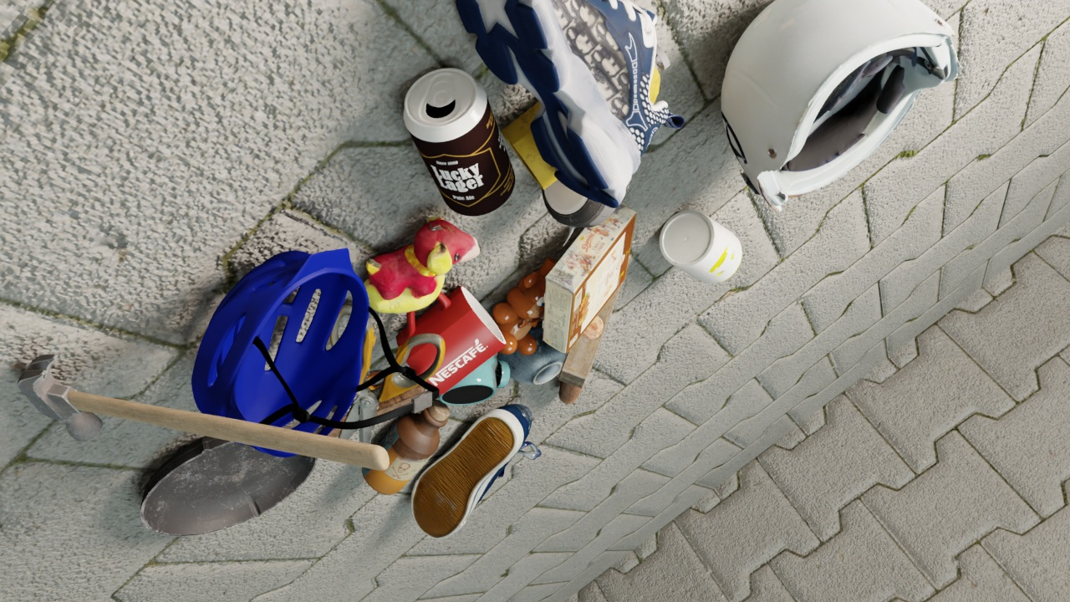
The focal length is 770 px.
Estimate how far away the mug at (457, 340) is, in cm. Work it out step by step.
Edge pixels: (398, 361), (473, 295)
Physical span: about 11.5 cm
Apparent span = sqrt((473 - 398)^2 + (361 - 295)^2) = 100 px
Depth = focal length * physical span / apparent span = 770 * 11.5 / 100 = 88.5 cm
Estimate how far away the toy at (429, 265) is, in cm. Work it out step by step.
Edge pixels: (370, 305), (474, 237)
Physical span: about 12.7 cm
Apparent span = sqrt((474 - 370)^2 + (305 - 237)^2) = 124 px
Depth = focal length * physical span / apparent span = 770 * 12.7 / 124 = 78.9 cm
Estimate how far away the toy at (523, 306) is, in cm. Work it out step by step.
Edge pixels: (549, 257), (528, 355)
Physical span: about 12.5 cm
Apparent span = sqrt((549 - 528)^2 + (355 - 257)^2) = 100 px
Depth = focal length * physical span / apparent span = 770 * 12.5 / 100 = 96.2 cm
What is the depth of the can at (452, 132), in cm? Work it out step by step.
Edge pixels: (426, 73), (495, 209)
Physical span: about 13.4 cm
Apparent span = sqrt((495 - 426)^2 + (209 - 73)^2) = 153 px
Depth = focal length * physical span / apparent span = 770 * 13.4 / 153 = 67.4 cm
